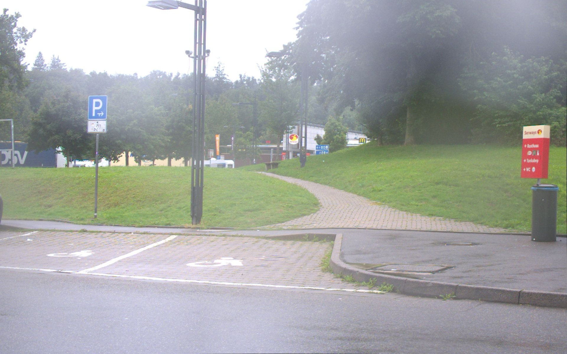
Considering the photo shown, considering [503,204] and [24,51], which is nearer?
[503,204]

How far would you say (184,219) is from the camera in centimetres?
2442

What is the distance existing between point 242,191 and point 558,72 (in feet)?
64.0

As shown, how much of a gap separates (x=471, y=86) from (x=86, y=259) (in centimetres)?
2865

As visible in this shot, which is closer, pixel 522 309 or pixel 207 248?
pixel 522 309

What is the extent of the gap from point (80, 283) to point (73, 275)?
3.82 feet

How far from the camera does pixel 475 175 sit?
29.8 m

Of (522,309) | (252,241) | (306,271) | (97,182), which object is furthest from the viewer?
(97,182)

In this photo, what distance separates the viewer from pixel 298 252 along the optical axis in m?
17.4

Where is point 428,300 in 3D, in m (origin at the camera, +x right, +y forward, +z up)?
(1.69, 11.64, -1.45)

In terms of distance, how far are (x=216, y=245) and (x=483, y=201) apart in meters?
10.3

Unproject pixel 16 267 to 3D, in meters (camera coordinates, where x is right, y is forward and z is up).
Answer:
(-4.07, 15.55, -1.44)

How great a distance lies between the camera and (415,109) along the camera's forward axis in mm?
50214

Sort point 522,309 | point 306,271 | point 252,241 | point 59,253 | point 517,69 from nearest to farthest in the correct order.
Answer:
point 522,309, point 306,271, point 59,253, point 252,241, point 517,69

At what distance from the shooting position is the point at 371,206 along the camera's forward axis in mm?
25797

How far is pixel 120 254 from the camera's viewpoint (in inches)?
691

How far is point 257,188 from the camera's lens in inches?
1081

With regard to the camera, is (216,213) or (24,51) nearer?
(216,213)

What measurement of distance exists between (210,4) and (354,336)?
15373 millimetres

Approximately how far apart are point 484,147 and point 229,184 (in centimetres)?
1610

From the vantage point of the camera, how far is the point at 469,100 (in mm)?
48889

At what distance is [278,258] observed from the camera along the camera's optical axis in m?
16.6

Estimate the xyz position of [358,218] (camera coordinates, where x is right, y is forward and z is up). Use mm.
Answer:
(1748, 23052, -1020)
